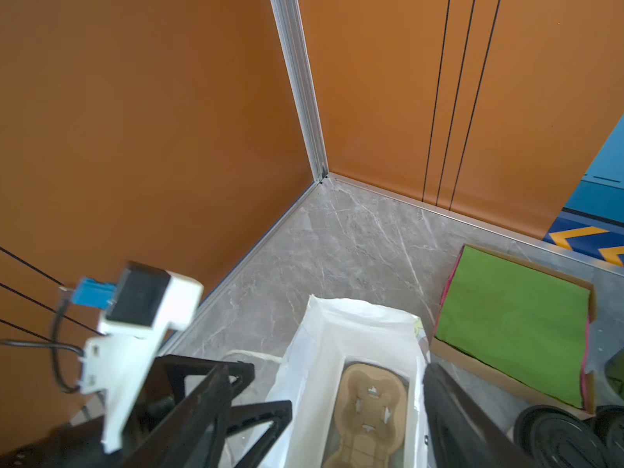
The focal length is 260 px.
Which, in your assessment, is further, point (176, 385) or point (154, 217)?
point (154, 217)

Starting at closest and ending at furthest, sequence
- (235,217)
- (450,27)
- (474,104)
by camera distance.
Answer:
(450,27)
(474,104)
(235,217)

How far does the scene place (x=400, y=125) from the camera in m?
0.602

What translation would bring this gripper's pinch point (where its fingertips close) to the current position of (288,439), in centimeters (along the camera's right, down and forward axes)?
(-2.8, 13.8, 16.6)

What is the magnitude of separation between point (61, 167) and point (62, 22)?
0.585 feet

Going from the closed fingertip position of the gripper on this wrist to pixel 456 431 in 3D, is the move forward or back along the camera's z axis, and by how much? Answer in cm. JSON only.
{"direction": "back", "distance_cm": 2.4}

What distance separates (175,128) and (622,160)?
0.771m

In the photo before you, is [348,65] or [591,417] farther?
[348,65]

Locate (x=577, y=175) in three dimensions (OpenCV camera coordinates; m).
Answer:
(0.482, -0.099, 0.444)

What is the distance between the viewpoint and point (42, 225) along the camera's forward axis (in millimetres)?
411

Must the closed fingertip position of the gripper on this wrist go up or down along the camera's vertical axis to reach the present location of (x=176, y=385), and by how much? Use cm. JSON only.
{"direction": "down", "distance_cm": 6.3}

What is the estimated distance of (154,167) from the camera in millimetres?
500

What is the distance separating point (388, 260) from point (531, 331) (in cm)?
27.6

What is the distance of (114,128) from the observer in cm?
43.7

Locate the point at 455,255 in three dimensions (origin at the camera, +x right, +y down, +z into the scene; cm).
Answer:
(32.1, 4.4, 56.5)

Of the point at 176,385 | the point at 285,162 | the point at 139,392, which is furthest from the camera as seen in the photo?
the point at 285,162

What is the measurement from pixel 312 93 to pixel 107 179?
498 millimetres

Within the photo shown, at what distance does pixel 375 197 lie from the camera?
0.728 meters

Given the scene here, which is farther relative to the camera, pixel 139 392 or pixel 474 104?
pixel 474 104

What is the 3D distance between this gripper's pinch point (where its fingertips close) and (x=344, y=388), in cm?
39.4

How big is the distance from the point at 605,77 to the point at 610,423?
1.439 feet

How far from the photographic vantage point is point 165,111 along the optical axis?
48.3cm

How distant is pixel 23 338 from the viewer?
440 millimetres

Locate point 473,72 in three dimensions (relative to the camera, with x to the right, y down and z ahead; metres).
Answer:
(0.289, -0.268, 0.445)

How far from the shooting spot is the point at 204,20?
479 millimetres

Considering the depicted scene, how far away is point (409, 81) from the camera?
1.723 feet

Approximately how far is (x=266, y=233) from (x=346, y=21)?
51.1cm
